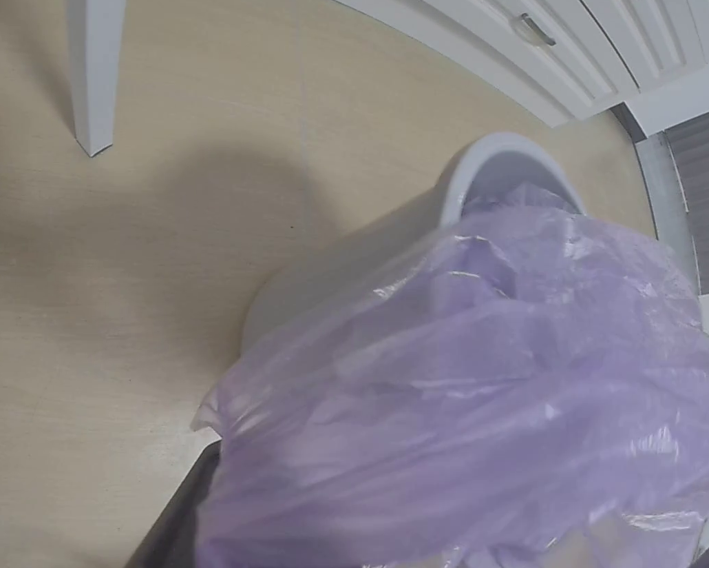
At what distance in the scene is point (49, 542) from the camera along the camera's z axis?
7.40 inches

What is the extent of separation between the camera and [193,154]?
31.2 cm

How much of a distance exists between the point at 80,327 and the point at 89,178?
0.442ft

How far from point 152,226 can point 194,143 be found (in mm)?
99

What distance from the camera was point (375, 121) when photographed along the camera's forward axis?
1.573ft

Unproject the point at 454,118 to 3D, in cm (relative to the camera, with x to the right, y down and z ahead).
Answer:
(18.8, -28.4, 60.8)

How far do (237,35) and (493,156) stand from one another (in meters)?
0.369

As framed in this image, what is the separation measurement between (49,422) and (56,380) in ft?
0.122

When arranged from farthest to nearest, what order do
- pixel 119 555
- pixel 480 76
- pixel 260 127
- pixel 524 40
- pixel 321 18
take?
pixel 480 76 → pixel 524 40 → pixel 321 18 → pixel 260 127 → pixel 119 555

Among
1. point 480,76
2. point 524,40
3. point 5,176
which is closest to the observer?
point 5,176

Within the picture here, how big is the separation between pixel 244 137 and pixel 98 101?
176 millimetres

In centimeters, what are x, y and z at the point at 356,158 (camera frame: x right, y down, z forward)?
(0.7, -15.7, 44.5)

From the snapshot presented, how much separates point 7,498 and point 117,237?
0.251 metres

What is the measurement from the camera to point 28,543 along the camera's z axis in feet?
0.577

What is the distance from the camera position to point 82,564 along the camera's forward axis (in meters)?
0.201

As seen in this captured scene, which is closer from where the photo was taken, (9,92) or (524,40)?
(9,92)

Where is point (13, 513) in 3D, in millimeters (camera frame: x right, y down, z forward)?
(-259, 202, 173)

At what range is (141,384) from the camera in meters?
0.261

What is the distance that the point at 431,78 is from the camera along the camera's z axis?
590 mm

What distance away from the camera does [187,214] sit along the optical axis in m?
0.302

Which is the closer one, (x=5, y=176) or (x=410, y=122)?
(x=5, y=176)

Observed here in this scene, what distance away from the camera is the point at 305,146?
398 mm

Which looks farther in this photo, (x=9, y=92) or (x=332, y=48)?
(x=332, y=48)
